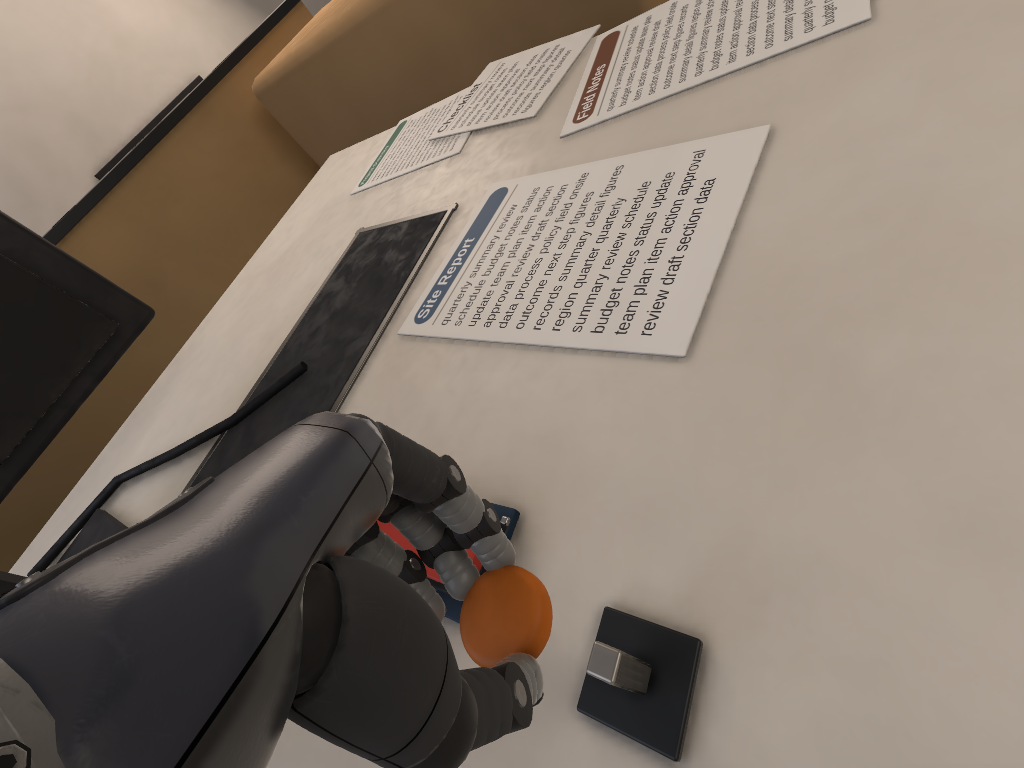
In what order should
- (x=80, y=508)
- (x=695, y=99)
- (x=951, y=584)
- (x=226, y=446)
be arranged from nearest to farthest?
1. (x=951, y=584)
2. (x=695, y=99)
3. (x=226, y=446)
4. (x=80, y=508)

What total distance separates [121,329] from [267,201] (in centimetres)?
124.1

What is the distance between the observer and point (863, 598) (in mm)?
253

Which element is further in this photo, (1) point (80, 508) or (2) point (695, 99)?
(1) point (80, 508)

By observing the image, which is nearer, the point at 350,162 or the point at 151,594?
the point at 151,594

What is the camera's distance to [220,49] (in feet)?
6.975

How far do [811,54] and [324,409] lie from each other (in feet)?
2.216

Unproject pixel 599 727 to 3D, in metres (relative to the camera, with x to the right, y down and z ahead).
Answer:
(0.050, 0.197, 0.282)

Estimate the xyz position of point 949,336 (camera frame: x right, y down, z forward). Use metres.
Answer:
(0.266, -0.029, 0.300)

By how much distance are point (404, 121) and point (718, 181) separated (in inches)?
35.60

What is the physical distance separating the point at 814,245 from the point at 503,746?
418 millimetres

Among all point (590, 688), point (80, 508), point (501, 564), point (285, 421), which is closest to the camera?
point (501, 564)

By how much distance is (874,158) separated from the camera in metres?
0.401

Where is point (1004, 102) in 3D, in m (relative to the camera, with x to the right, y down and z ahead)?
(0.368, -0.210, 0.368)

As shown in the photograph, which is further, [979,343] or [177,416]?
[177,416]

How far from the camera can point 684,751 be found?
25.7 centimetres

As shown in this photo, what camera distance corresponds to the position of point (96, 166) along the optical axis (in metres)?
1.818

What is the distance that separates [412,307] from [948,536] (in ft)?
1.869

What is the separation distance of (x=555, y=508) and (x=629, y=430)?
8.3 cm

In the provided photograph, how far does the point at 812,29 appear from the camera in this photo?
0.531 metres

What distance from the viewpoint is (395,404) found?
0.557 meters

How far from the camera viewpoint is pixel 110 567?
68mm

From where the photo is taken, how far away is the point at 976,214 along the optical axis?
1.090ft
